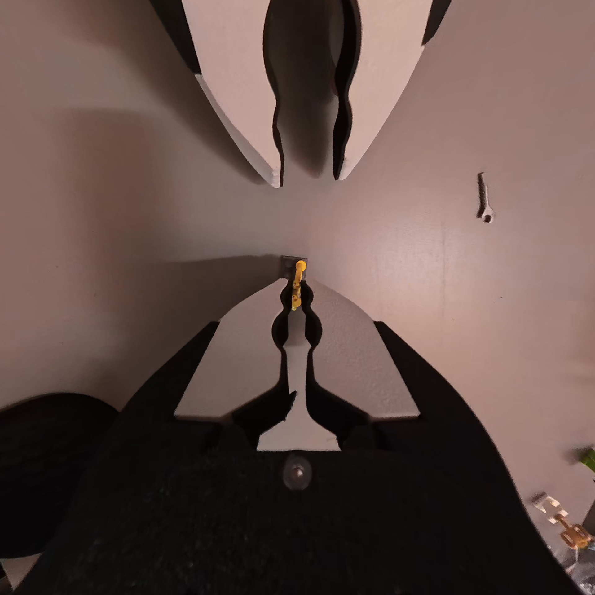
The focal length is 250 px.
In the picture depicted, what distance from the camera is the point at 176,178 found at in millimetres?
147

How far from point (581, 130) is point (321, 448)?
0.272 metres

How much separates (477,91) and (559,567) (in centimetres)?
19.1

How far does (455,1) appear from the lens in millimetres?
124

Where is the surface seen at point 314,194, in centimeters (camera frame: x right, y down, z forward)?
(1.0, -6.2, 15.1)

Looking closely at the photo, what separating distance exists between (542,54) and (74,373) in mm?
350

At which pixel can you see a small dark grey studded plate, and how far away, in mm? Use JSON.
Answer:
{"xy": [286, 265], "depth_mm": 163}

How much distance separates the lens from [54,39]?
0.415 ft

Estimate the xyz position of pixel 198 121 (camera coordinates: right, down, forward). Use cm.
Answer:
(-5.5, -9.7, 13.9)

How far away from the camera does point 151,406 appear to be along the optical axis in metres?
0.066

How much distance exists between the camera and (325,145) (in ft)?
0.469

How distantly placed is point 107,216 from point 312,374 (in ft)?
0.527

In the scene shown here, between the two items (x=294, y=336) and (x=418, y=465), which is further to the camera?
(x=294, y=336)

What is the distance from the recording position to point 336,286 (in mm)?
168

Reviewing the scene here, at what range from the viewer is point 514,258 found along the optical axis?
0.164 metres

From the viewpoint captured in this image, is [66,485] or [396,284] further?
[66,485]

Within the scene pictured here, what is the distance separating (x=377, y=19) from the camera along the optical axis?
0.245 feet

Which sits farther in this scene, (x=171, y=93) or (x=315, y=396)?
(x=171, y=93)
